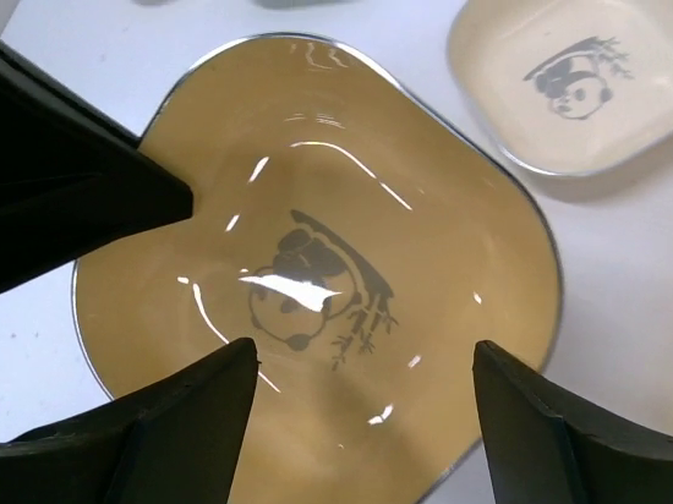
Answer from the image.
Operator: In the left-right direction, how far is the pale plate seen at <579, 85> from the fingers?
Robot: Right 12.6 centimetres
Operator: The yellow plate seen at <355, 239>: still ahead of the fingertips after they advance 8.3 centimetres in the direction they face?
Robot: No
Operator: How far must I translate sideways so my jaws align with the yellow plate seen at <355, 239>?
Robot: Left 0.4 centimetres
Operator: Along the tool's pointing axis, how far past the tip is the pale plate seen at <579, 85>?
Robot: 20.6 centimetres
